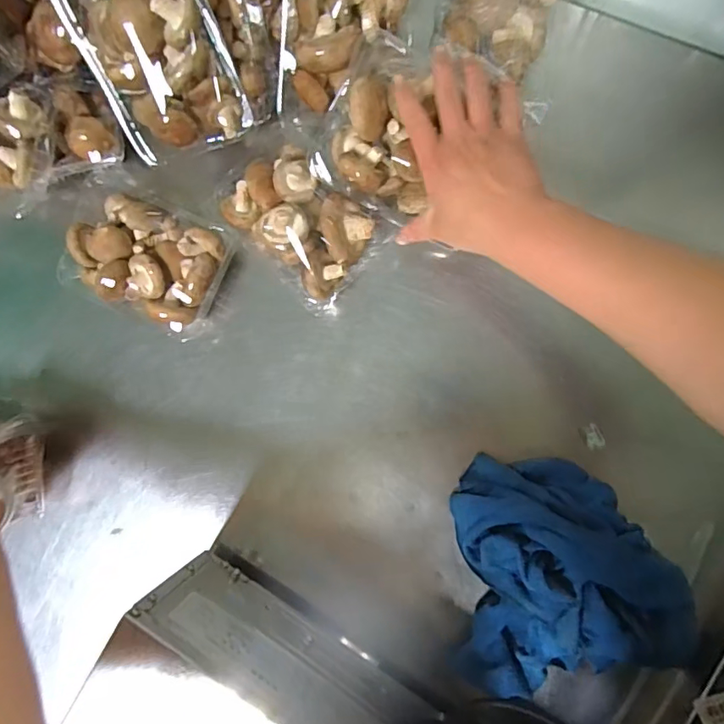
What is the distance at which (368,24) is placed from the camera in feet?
1.416

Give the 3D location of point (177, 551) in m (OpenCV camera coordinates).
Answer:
(-0.201, 0.207, 0.535)

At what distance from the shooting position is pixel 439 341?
527 millimetres

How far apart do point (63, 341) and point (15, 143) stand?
7.99 inches

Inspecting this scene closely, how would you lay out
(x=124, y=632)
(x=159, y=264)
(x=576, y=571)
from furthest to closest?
(x=159, y=264)
(x=576, y=571)
(x=124, y=632)

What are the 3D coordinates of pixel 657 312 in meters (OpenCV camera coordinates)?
(0.170, -0.029, 0.303)

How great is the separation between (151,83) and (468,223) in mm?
317

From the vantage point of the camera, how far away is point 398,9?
1.456 feet

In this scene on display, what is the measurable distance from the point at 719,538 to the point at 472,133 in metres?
0.418

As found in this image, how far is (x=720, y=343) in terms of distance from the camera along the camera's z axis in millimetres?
279

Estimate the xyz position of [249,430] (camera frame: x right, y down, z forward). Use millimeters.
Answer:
(-122, 74, 537)

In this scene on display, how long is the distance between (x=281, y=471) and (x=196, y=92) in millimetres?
377

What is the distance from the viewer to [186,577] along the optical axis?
0.454 m

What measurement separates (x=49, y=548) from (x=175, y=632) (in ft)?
0.876

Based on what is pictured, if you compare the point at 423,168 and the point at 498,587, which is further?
the point at 498,587

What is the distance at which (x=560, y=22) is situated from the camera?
528mm

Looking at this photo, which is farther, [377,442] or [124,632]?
[377,442]

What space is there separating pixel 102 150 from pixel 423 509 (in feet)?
1.631

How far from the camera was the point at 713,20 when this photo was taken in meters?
0.474

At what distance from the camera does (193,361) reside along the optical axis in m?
0.541

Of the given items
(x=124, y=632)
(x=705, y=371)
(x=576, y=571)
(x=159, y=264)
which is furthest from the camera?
(x=159, y=264)

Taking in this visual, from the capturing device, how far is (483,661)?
0.469 meters

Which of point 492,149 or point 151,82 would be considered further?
point 151,82
